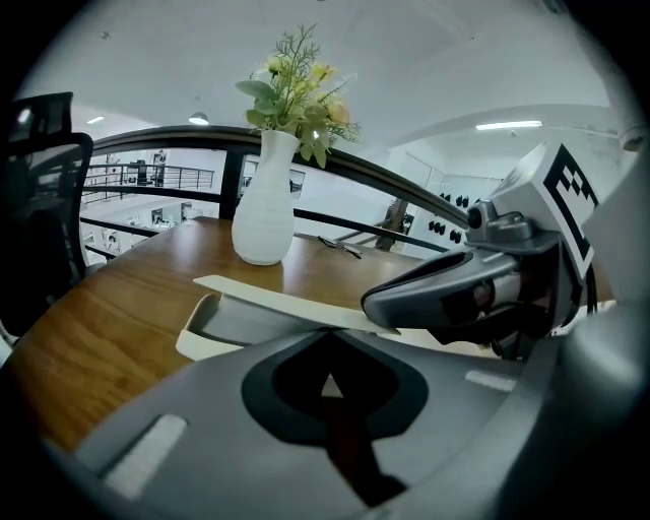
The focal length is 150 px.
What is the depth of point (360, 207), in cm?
269.8
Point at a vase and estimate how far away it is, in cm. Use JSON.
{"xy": [265, 208], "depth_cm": 20.2}
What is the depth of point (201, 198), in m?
0.42
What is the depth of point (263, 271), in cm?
22.6
